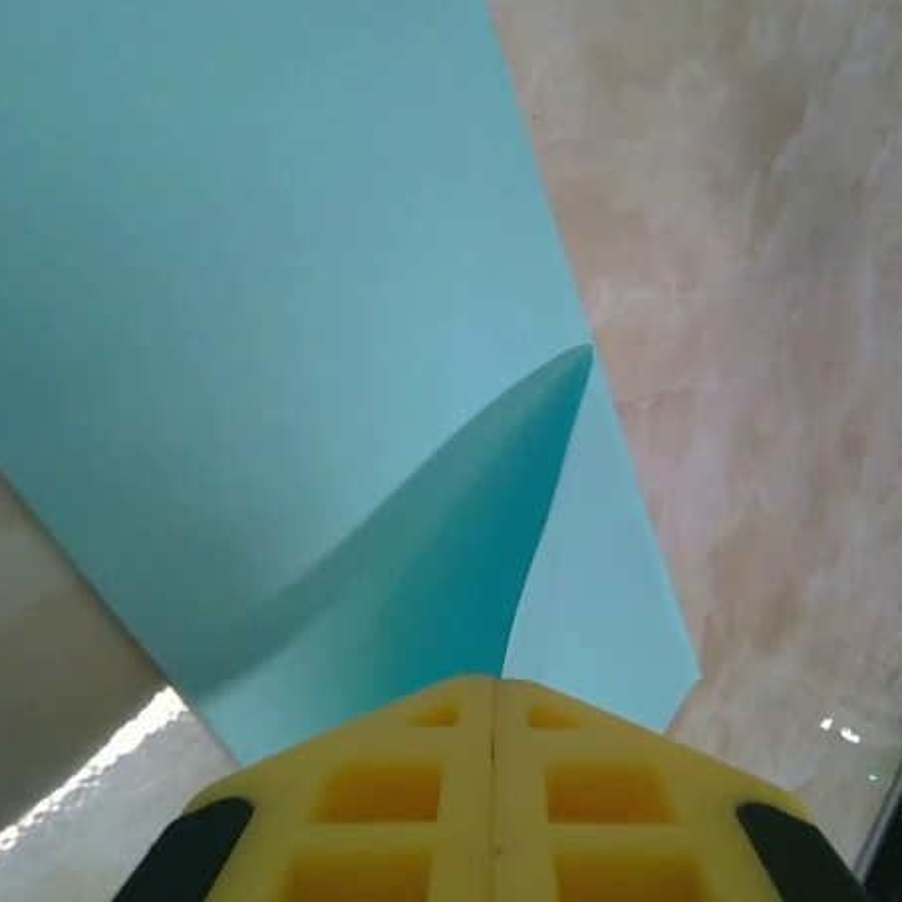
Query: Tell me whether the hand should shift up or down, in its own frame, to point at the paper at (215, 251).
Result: Up
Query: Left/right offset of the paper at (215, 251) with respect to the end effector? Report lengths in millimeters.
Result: Left 35 millimeters
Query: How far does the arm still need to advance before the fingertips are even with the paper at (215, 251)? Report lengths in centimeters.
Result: 2.8 centimeters
